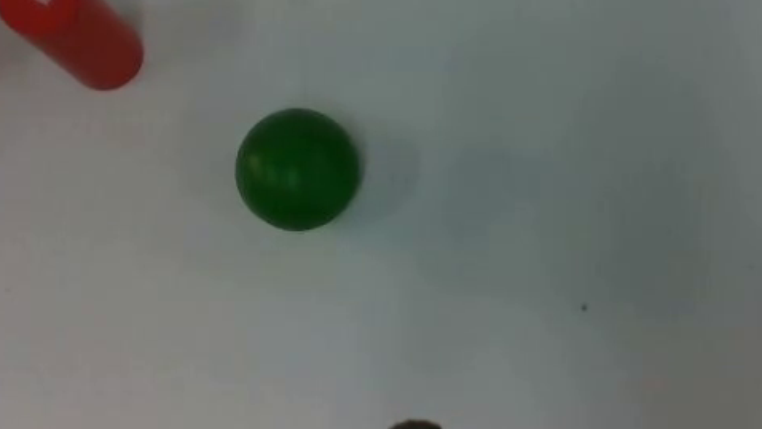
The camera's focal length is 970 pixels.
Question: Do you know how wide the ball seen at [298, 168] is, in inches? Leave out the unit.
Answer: 1.7

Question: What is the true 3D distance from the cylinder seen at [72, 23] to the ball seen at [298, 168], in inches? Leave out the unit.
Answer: 3.5

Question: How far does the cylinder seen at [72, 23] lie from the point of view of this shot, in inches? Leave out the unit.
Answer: 13.1

